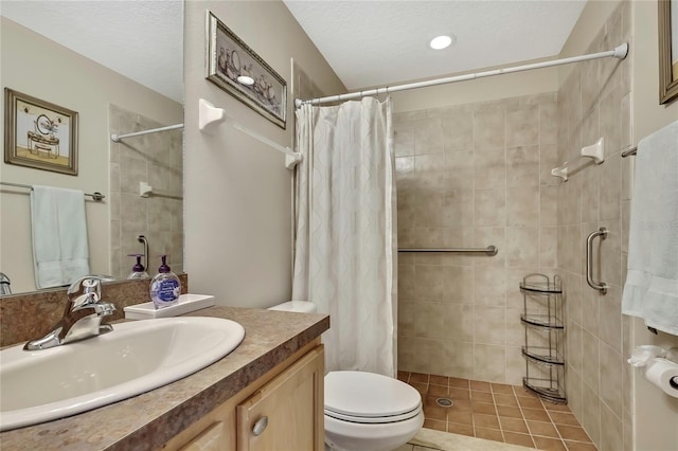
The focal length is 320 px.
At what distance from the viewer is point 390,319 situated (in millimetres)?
1613

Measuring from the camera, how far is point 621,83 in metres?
1.39

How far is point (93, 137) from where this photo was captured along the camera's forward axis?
31.3 inches

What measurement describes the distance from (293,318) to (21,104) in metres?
0.78

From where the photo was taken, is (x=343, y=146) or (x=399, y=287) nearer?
(x=343, y=146)

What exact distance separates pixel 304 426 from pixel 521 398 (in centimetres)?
197

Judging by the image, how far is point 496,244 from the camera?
235cm

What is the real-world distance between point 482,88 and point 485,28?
1.76ft

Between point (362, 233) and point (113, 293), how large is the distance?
110 cm

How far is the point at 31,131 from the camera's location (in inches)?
26.5

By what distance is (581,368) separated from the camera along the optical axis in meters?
1.82

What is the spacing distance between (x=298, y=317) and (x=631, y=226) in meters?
1.28

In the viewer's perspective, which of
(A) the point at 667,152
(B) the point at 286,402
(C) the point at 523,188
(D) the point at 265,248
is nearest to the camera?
(B) the point at 286,402

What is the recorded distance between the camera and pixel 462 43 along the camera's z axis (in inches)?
82.5

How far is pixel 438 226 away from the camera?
2490 millimetres

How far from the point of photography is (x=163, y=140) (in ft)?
3.38

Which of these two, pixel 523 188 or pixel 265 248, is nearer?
pixel 265 248

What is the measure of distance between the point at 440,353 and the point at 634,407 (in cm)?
128

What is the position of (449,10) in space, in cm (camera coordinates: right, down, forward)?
(62, -120, 176)

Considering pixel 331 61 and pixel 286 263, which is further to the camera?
pixel 331 61

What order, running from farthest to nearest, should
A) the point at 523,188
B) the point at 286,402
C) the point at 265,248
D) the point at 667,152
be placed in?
the point at 523,188
the point at 265,248
the point at 667,152
the point at 286,402

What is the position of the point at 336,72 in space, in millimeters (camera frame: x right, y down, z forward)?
(-20, -1184, 2443)

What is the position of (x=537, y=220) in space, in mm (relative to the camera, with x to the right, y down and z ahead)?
(1420, -34, 2258)
